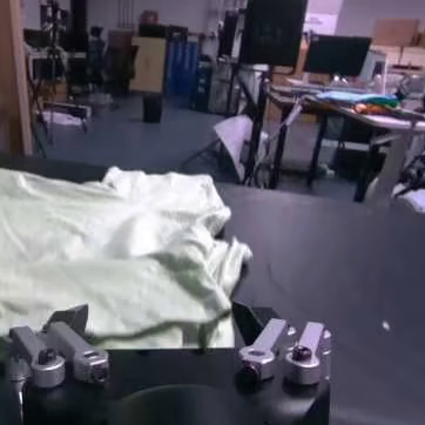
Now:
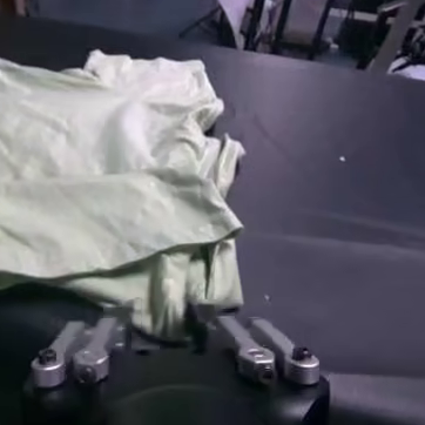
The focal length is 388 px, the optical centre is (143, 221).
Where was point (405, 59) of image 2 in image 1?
[405, 185]
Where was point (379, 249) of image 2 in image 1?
out of view
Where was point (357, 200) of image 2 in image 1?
[424, 391]
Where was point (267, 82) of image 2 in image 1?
[275, 221]
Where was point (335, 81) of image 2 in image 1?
[351, 218]
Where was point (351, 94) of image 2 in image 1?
[373, 233]
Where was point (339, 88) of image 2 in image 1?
[358, 226]
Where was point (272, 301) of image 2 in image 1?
out of view
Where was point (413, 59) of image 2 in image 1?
[413, 184]
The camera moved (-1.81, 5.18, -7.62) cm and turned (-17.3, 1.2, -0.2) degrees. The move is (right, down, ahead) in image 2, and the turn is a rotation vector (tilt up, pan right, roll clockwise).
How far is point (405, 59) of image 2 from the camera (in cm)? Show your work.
Same point in image 1: (405, 185)
Lens distortion: small
Without the rotation = (405, 185) rotated by (17.3, -1.2, 0.2) degrees = (413, 62)
Parallax in x = 413 - 405 = 8 px, too small to triangulate
Depth by eye ≈ 172.3 cm
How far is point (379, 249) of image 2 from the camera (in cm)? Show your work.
Same point in image 1: out of view, so can't triangulate
Depth by eye ≈ 30.5 cm
